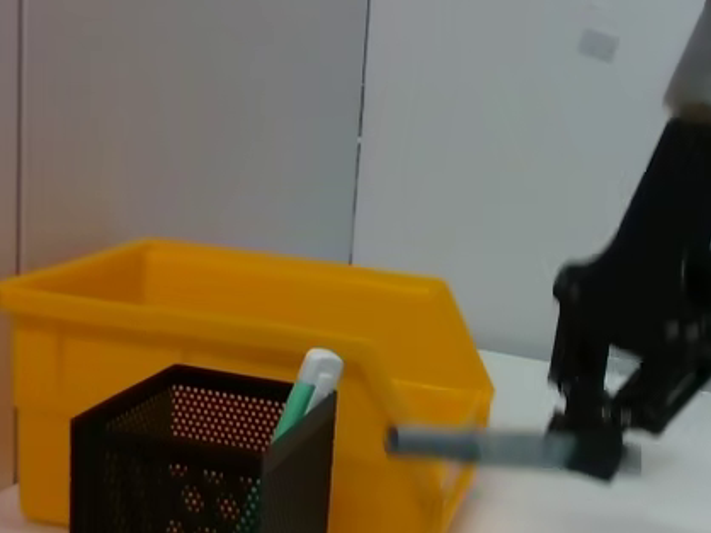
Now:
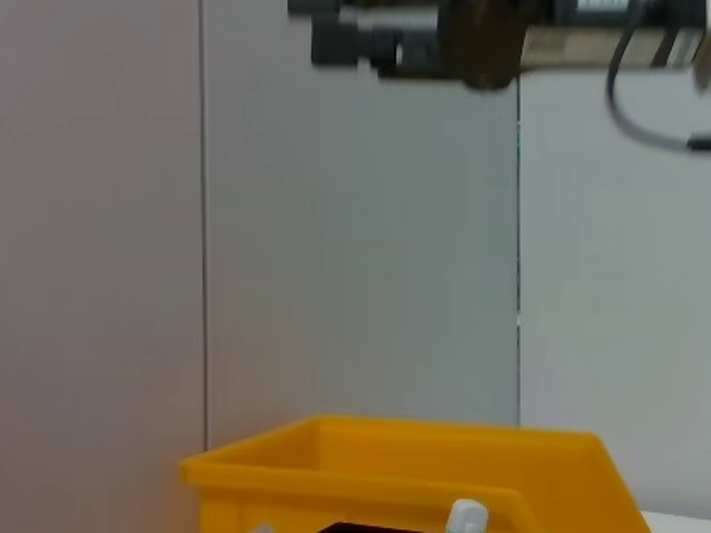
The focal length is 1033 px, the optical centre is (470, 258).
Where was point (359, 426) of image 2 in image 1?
[192, 255]
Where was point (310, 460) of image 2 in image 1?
[136, 288]
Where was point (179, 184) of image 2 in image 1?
out of view
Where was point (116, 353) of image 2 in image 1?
out of view
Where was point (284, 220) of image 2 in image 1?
[114, 20]
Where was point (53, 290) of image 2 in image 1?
out of view
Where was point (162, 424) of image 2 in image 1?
out of view
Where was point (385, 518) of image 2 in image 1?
[225, 358]
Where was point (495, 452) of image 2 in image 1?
[339, 291]
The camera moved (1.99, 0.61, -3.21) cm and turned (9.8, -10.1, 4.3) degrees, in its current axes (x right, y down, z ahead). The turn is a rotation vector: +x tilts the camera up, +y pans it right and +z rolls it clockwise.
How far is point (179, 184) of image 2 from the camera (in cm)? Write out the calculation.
Match in image 1: out of view, so can't triangulate
Estimated depth ≈ 56.9 cm
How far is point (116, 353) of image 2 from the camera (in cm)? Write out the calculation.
Match in image 1: out of view, so can't triangulate
Estimated depth ≈ 53.3 cm
